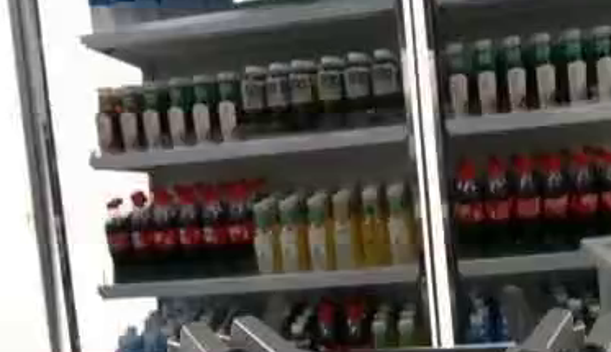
> What's the straight distance from the spot at pixel 598,159 over to the spot at pixel 9,64?
a. 4 ft b. 7 ft
b
> Check if the spot at pixel 498,54 is closer to camera than the spot at pixel 9,64.
a. Yes b. No
a
> Under 2 ft from the camera, the spot at pixel 498,43?
a. No b. Yes
a
> Quick one: depth of the spot at pixel 13,61?
a. 8 ft b. 14 ft
a
> How much distance separates the camera from the spot at pixel 490,64?
a. 4 ft b. 2 ft
a
> What's the camera depth reading for the spot at pixel 410,118?
a. 2 ft b. 4 ft
b
> In three-dimensional space, how far apart are the spot at pixel 490,64 and the spot at pixel 410,118?
1 ft
> Any idea how far the spot at pixel 498,54 is from the spot at pixel 13,61?
a. 13 ft b. 59 ft c. 28 ft d. 6 ft
d
